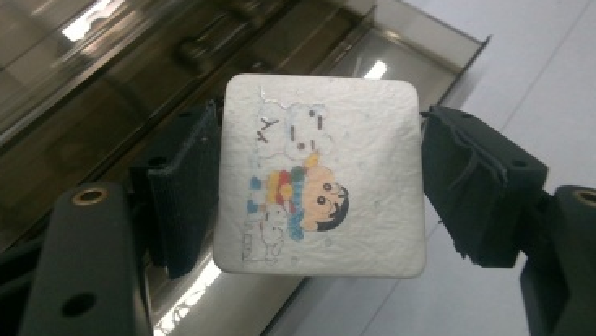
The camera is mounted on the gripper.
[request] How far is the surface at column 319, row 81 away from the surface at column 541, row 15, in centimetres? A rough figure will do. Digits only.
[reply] 21
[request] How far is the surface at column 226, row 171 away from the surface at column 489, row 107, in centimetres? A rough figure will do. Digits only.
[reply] 16
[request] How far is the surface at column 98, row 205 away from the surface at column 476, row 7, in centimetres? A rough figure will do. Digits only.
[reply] 25
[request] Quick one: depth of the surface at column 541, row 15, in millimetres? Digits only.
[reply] 222
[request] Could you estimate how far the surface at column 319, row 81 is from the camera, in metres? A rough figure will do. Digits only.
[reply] 0.10
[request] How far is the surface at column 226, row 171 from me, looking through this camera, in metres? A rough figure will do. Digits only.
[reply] 0.10
